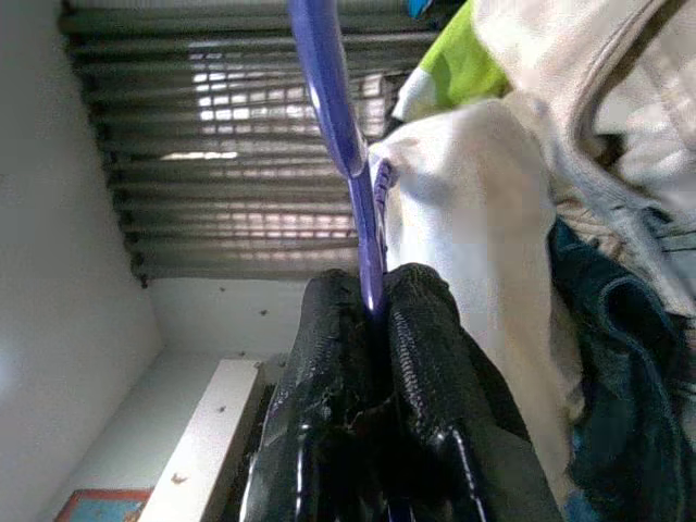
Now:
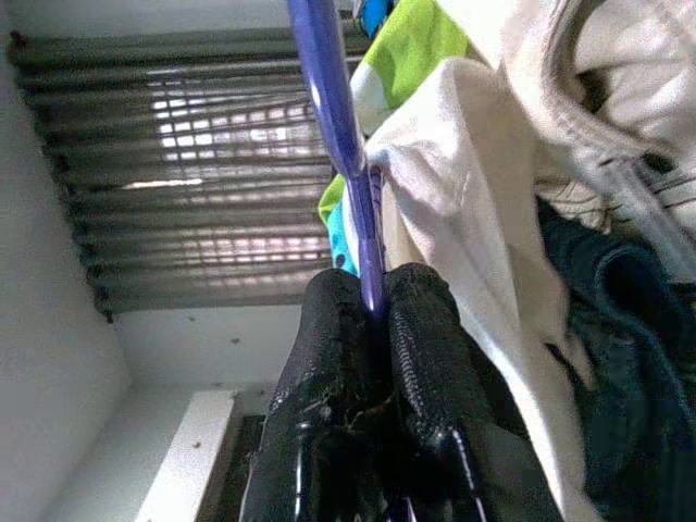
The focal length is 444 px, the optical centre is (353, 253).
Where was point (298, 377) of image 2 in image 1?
on the gripper
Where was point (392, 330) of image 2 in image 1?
on the gripper
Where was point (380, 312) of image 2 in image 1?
on the gripper
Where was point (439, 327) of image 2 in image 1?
on the gripper
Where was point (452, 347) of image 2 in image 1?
on the gripper
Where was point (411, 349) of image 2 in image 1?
on the gripper
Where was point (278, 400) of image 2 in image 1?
on the gripper
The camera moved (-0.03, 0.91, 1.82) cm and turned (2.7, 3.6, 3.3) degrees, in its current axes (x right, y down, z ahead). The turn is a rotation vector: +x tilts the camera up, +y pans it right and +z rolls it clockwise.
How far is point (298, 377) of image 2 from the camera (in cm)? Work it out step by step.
Match in image 1: it moves with the camera, so can't triangulate
Estimated depth: about 6.4 cm
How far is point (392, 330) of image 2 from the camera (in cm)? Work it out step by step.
Match in image 1: it moves with the camera, so can't triangulate
Estimated depth: about 7.5 cm
